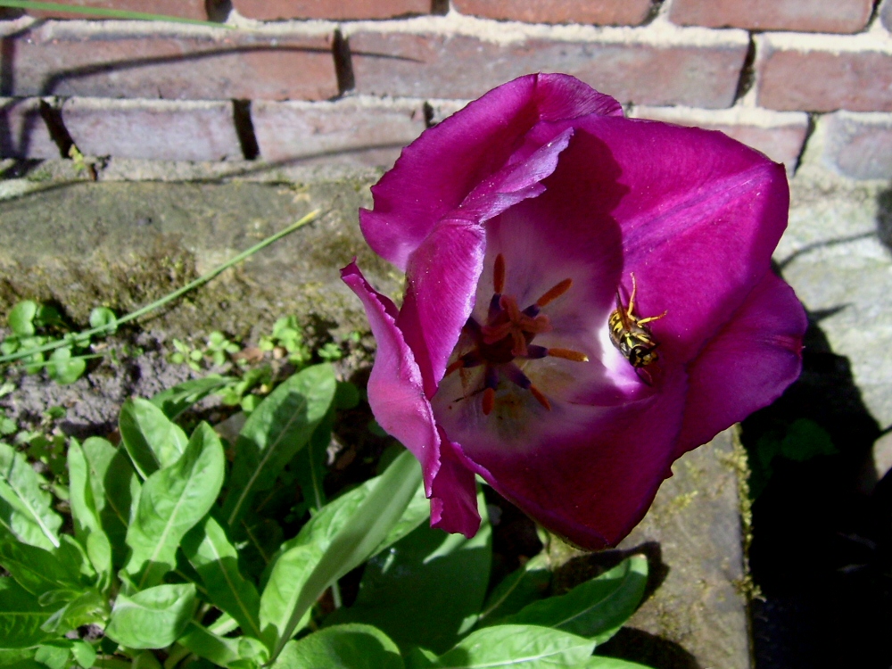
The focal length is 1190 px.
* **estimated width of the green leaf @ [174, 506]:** 1.0 inches
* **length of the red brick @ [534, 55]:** 7.7 inches
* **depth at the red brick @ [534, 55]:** 23.7 inches
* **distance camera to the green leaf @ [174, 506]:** 18.0 inches
